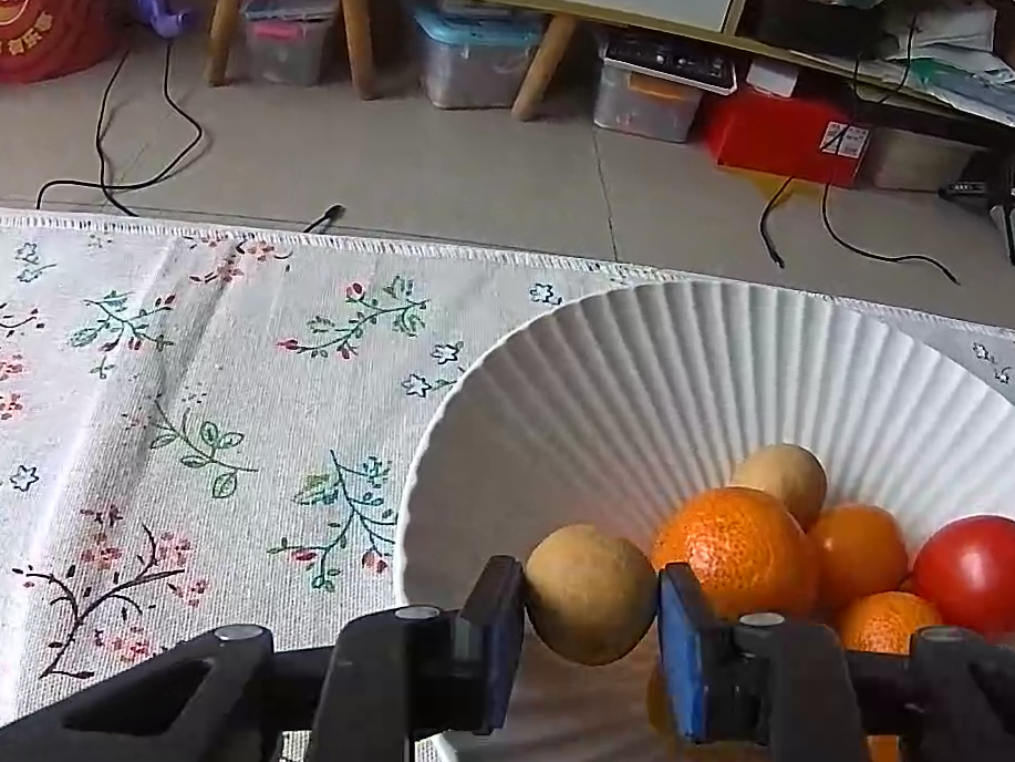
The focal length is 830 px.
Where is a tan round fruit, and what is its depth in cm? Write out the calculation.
Position in the image: (588, 591)
Endpoints: (591, 524), (591, 666)
Size in the image = 666 - 524 = 142 px
Physical size ≈ 2.5 cm
Distance from the camera = focal length · physical size / size in the image = 830 · 2.5 / 142 = 14.6 cm
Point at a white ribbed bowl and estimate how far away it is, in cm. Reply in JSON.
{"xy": [723, 362], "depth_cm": 24.4}
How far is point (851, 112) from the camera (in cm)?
110.3
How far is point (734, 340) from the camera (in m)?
0.25
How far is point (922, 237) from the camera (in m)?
1.14
